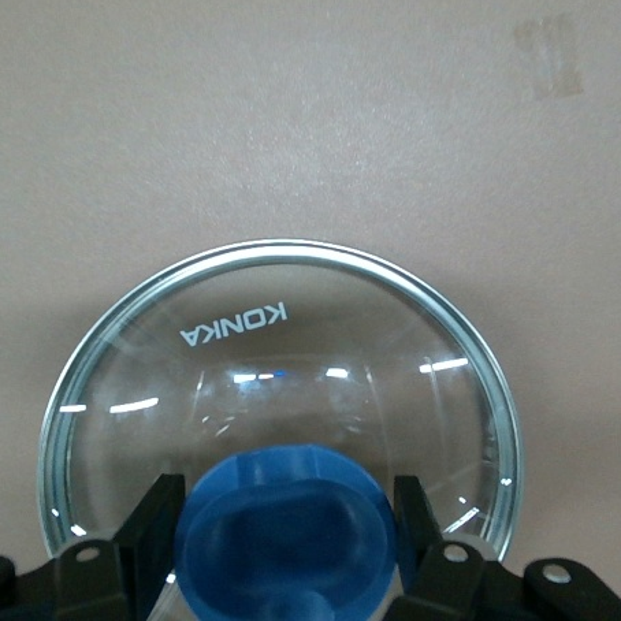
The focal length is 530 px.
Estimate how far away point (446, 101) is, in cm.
19.2
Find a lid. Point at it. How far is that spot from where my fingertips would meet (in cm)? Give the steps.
Where the fingertips would meet: pixel (288, 499), depth ≈ 16.4 cm
Lid: pixel (264, 344), depth ≈ 19.3 cm
Forward = object depth − fingertip depth = 19.3 − 16.4 = 2.9 cm
Right of the fingertips ≈ -1.0 cm
Down from the fingertips ≈ -4.6 cm
Distance = √(forward² + right² + down²) = √(2.9² + (-1.0)² + (-4.6)²) = 5.5 cm
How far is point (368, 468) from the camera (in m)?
0.199
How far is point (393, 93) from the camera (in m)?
0.191
